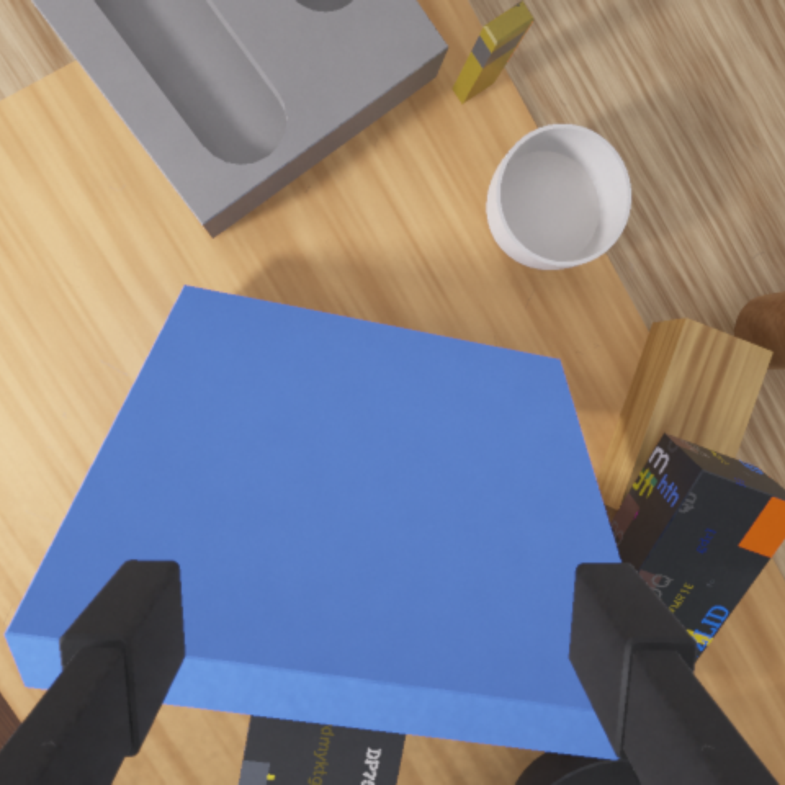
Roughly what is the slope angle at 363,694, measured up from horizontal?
approx. 40°

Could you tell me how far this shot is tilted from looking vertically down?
approx. 8°

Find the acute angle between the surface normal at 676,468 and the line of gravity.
approx. 90°

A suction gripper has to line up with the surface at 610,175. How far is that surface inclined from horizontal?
approx. 86°

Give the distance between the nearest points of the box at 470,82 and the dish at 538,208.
approx. 1.2 inches

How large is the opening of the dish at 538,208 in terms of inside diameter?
approx. 2.1 inches

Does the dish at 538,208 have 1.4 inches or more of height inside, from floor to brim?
no

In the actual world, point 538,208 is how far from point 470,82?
approx. 2.4 inches

